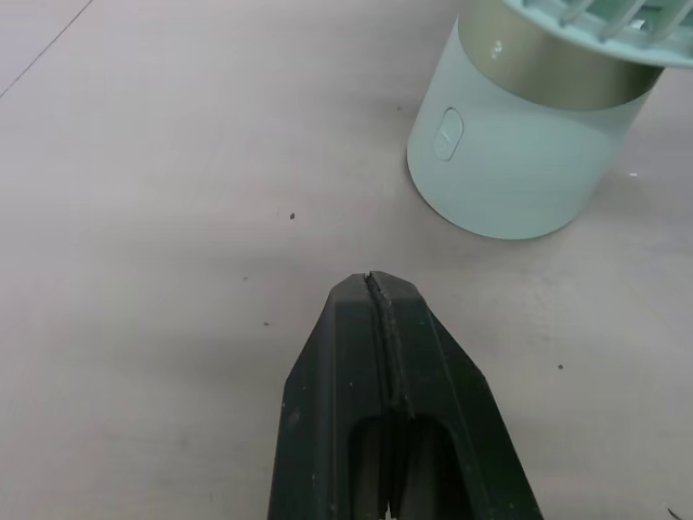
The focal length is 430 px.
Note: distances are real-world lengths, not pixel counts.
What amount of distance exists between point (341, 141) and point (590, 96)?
10.1 centimetres

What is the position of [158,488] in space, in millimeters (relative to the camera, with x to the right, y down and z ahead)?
(-52, 62, 115)

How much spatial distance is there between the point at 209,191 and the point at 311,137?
51 mm

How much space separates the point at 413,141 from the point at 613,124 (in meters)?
0.071

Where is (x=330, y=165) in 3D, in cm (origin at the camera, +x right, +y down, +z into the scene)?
(-0.7, -4.0, 18.2)

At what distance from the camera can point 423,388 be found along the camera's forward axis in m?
0.061

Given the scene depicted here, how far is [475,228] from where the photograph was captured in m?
0.162

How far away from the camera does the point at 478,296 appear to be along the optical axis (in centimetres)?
15.0

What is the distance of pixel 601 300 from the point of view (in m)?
0.148

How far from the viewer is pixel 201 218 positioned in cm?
16.6

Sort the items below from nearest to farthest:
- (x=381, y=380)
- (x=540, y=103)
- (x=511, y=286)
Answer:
(x=381, y=380), (x=540, y=103), (x=511, y=286)

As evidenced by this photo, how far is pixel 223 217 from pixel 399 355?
120 mm

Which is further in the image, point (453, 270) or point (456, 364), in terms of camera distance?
point (453, 270)

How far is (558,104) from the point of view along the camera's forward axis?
12.1 centimetres

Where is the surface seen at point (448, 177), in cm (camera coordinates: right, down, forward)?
(3.7, -3.0, 15.5)

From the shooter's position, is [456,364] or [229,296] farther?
[229,296]

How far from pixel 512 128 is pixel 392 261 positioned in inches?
2.36

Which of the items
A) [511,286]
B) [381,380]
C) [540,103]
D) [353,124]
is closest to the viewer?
[381,380]

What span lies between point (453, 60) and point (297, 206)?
0.077m

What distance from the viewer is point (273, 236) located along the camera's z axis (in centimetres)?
16.1

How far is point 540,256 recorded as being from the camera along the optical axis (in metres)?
0.159

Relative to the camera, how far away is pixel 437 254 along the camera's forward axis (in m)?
0.160
